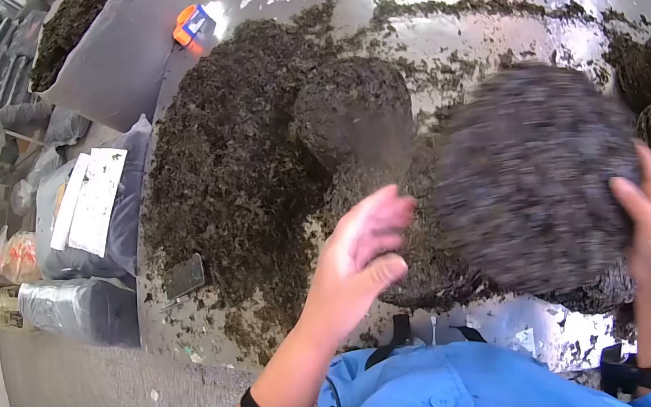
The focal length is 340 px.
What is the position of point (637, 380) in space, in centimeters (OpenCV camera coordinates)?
(29.9, 16.8, 19.1)

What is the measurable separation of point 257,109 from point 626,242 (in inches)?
29.58

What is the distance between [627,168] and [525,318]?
1.391 ft

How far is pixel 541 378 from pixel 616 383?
0.107 m

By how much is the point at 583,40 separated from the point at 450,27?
0.346m

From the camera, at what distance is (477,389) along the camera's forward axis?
0.764 ft

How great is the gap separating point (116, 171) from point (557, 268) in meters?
1.019

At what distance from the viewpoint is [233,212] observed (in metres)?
0.729

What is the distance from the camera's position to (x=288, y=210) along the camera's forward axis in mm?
707

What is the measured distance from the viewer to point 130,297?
893 millimetres

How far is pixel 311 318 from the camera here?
276 millimetres

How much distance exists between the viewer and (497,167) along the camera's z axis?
25.0 centimetres

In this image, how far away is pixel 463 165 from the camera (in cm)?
25.8

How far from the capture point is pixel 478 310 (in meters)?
0.570

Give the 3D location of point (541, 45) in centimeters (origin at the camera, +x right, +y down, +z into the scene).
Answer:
(48.6, -40.0, 62.7)

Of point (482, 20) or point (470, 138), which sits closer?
point (470, 138)

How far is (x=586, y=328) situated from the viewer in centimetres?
48.2

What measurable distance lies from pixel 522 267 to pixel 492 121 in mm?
125

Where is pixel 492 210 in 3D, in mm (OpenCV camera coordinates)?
(135, 4, 252)
